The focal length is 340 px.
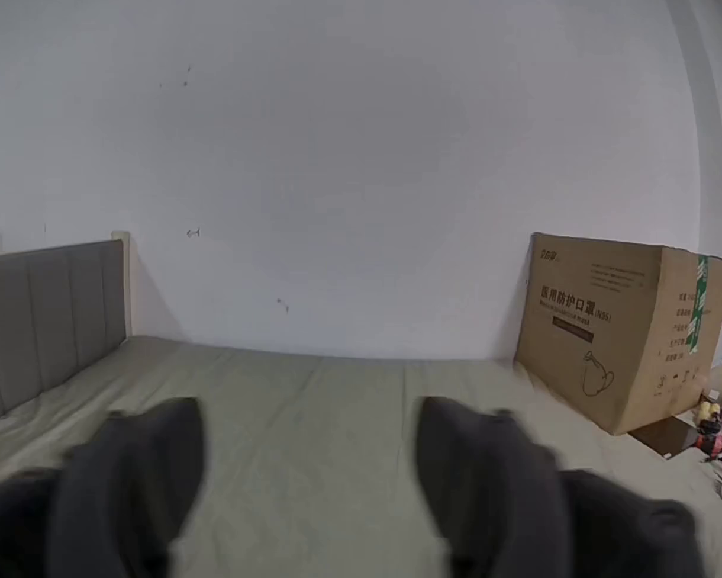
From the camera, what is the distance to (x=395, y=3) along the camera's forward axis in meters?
0.963

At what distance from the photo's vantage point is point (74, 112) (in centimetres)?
86.4

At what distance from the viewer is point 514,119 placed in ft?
3.628

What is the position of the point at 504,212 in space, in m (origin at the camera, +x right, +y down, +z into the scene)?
(0.544, -0.272, 1.174)

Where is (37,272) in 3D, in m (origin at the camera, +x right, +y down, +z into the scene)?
(-0.764, -0.016, 0.544)

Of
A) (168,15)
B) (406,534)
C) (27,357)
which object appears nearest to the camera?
(406,534)

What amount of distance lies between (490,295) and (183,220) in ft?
3.783

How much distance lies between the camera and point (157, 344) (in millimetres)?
1023

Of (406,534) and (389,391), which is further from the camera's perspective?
(389,391)

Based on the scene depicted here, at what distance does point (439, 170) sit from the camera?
3.650ft

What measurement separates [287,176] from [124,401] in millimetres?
843

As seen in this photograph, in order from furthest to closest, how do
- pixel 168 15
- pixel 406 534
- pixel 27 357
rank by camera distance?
pixel 168 15 → pixel 27 357 → pixel 406 534

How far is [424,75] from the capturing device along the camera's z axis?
103.6cm

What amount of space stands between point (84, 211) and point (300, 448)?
115.8cm

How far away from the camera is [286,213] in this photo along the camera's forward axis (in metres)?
1.077

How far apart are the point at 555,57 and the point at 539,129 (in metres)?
0.383

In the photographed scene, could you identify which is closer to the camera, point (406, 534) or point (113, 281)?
point (406, 534)

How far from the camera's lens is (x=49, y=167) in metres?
0.888

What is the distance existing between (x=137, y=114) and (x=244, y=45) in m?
0.476

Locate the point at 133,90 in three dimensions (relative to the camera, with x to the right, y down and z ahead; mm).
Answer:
(-833, -735, 896)

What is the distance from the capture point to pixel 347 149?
1.060 metres

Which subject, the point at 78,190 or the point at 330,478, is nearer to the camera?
the point at 330,478

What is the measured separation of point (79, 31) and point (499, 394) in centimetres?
215.8
